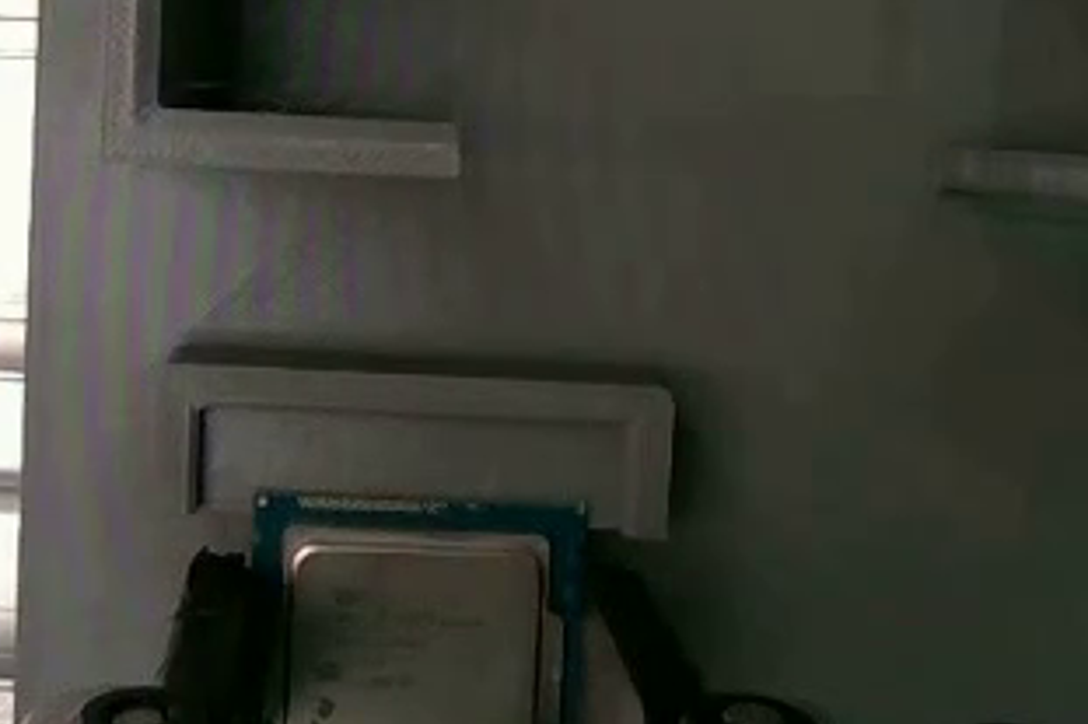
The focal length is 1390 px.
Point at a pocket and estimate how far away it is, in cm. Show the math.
Position in the image: (435, 438)
Edge pixels: (172, 450), (668, 477)
Size in the image = √((668 − 172)² + (477 − 450)²) = 497 px
True size ≈ 5.6 cm
Distance from the camera = focal length × true size ÷ size in the image = 1390 × 5.6 ÷ 497 = 15.7 cm
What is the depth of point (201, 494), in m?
0.16
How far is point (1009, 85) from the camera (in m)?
0.16
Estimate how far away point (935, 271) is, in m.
0.17
